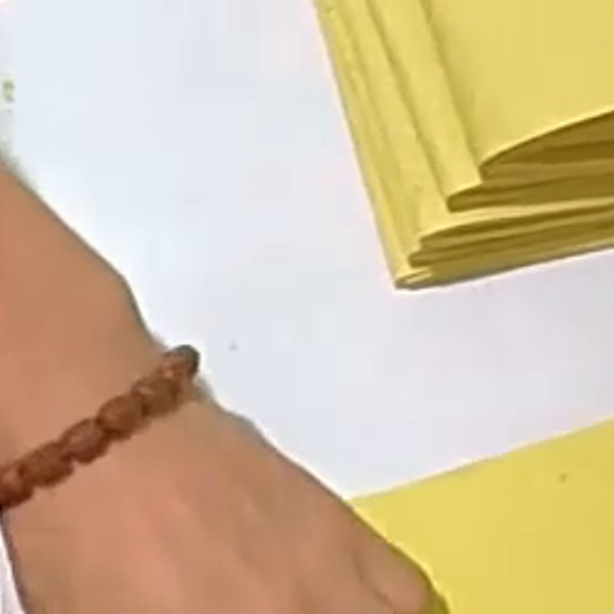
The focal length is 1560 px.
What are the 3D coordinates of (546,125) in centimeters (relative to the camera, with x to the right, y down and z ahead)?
(6.0, -4.5, 38.7)

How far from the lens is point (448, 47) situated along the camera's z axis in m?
0.403

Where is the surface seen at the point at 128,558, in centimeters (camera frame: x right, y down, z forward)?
(-3.8, 5.4, 34.0)

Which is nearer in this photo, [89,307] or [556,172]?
[89,307]

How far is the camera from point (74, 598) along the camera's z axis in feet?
1.126

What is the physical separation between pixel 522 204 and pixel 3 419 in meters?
0.156

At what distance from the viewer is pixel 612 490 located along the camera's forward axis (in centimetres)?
41.8

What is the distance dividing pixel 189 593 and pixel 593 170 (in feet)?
0.526

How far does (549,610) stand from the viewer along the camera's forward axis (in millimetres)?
410

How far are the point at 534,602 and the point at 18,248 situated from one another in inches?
6.48

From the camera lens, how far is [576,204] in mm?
427

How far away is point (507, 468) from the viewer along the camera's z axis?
41.9 cm

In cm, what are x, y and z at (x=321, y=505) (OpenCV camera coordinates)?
(0.3, 4.6, 37.3)

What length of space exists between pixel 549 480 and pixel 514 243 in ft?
0.223

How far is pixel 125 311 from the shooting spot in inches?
14.22

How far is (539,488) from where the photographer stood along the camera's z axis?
41.8cm

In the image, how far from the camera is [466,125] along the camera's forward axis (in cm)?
40.0

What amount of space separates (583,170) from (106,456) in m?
0.153

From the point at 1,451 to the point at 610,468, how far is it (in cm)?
16.7
